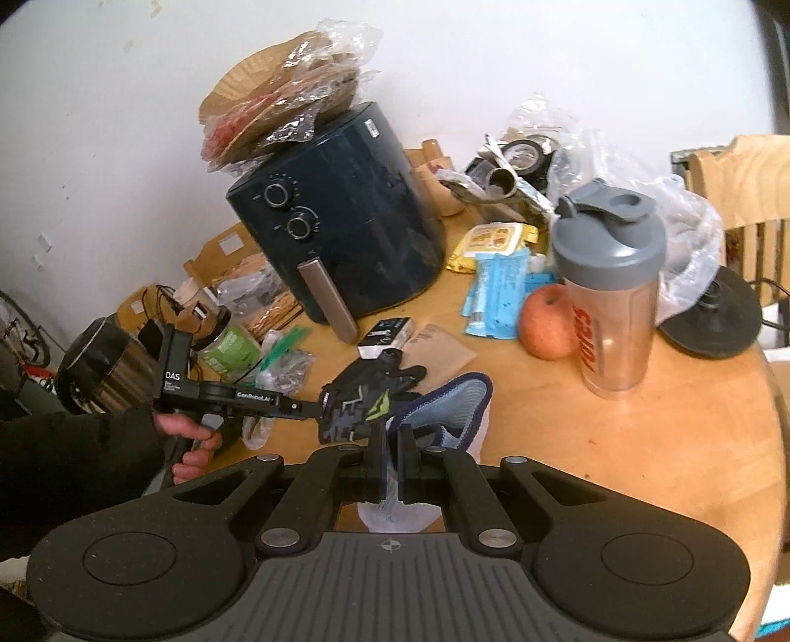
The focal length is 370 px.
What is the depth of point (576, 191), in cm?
22.0
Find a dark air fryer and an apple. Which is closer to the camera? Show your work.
Dark air fryer: pixel (345, 237), depth ~ 45.9 cm
Apple: pixel (545, 321), depth ~ 33.4 cm
Depths: 33.4 < 45.9
Closer: apple
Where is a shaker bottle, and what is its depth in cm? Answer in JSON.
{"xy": [612, 296], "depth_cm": 21.2}
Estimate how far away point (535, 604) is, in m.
0.044
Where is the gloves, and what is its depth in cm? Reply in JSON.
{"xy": [365, 400], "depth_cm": 41.1}
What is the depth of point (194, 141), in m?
0.728
